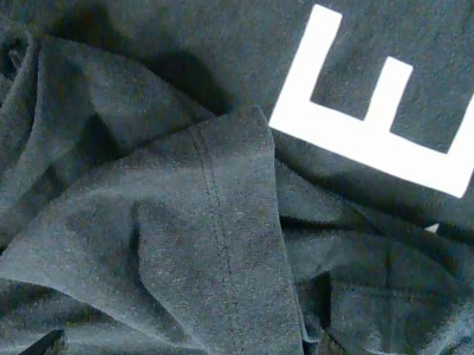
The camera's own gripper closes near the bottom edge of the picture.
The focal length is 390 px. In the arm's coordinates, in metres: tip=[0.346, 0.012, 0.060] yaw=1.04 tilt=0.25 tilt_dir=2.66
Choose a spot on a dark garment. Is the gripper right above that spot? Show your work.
Dark garment: at (104, 217)
Where the gripper would land: (195, 289)
Gap right in the picture: about -0.030 m
Gap up in the picture: about 0.025 m
Picture right, in the arm's axes = (cos(yaw), sin(yaw)) = (cos(1.04), sin(1.04)) = (0.506, 0.862)
Picture up, in the arm's axes = (-sin(yaw), cos(yaw)) = (-0.862, 0.506)
Move = gap right * picture right + gap up * picture up = -0.030 * (0.506, 0.862) + 0.025 * (-0.862, 0.506) = (-0.037, -0.013) m
Target = tip + move = (0.346, 0.012) + (-0.037, -0.013) = (0.309, -0.001) m
Length of the move = sqrt((-0.037)^2 + (-0.013)^2) = 0.039 m
Lined up (within 0.02 m)? 0.039 >= 0.02, so no
